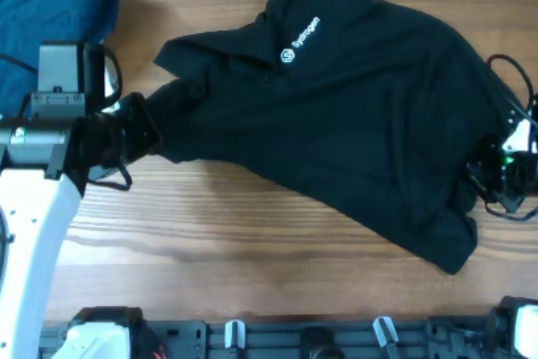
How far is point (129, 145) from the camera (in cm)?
66.7
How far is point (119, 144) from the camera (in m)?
0.638
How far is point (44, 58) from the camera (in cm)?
55.9
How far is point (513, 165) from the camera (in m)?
0.765
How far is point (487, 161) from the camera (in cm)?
80.6
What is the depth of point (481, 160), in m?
0.803
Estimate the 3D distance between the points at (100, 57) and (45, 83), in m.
0.061
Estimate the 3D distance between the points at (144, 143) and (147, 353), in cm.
25.4
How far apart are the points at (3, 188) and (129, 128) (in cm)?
20.1
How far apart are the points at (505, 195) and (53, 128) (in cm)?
58.5
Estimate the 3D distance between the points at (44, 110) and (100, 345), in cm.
25.1
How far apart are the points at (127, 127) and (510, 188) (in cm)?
48.0
